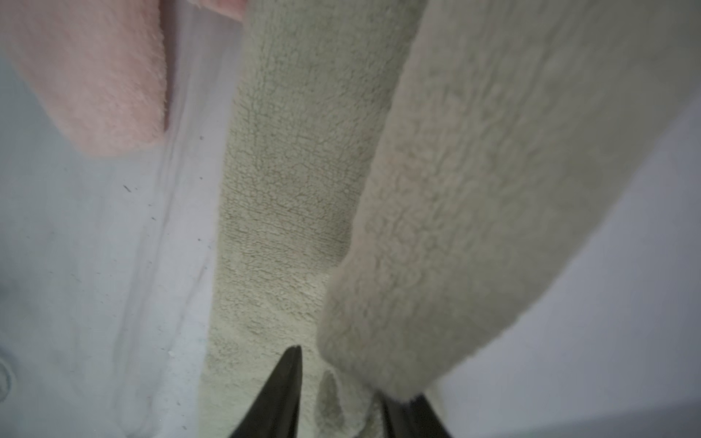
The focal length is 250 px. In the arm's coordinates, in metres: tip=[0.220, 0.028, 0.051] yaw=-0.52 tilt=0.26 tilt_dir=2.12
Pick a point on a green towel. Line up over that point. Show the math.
Green towel: at (304, 190)
Going straight down, the gripper lands at: (361, 295)
Offset right in the picture ≈ -0.024 m
Offset up in the picture ≈ 0.054 m
Picture right, in the arm's axes = (cos(yaw), sin(yaw)) = (cos(-0.52), sin(-0.52)) = (0.868, -0.497)
Picture up, in the arm's axes = (-sin(yaw), cos(yaw)) = (0.497, 0.868)
Move = offset right × picture right + offset up × picture up = -0.024 × (0.868, -0.497) + 0.054 × (0.497, 0.868) = (0.006, 0.059) m
Goal = tip + move = (0.220, 0.028) + (0.006, 0.059) = (0.226, 0.087) m
Length of the move = √(0.006² + 0.059²) = 0.059 m
Already lined up (within 0.02 m)? 0.059 ≥ 0.02, so no
